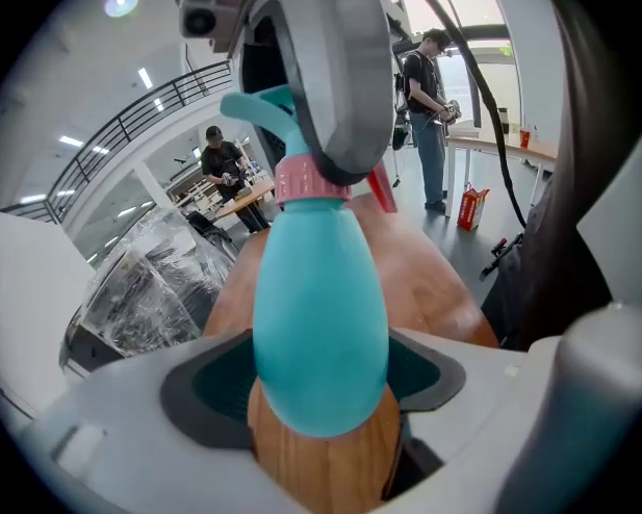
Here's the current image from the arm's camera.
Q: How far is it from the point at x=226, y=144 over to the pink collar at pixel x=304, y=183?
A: It's about 209.7 cm.
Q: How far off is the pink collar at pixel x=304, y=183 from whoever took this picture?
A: I'd estimate 5.1 cm.
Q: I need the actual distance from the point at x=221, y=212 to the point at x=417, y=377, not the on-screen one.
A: Around 173.3 cm.
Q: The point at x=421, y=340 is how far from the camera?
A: Estimated at 5.4 cm.
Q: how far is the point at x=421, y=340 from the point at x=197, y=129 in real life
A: Around 421.3 cm.
